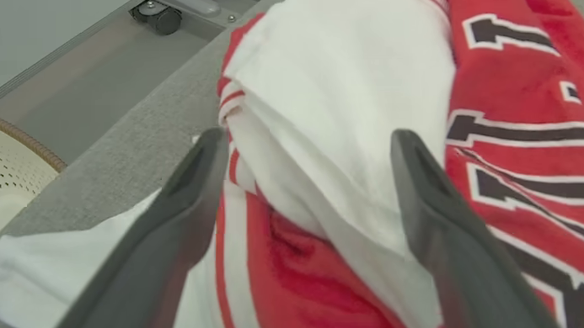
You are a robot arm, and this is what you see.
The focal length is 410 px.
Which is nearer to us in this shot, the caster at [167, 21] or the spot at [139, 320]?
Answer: The spot at [139, 320]
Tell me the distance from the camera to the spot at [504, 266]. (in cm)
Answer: About 7.0 centimeters
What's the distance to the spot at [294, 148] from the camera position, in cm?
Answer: About 11.4 centimeters
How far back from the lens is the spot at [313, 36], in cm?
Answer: About 13.2 centimeters
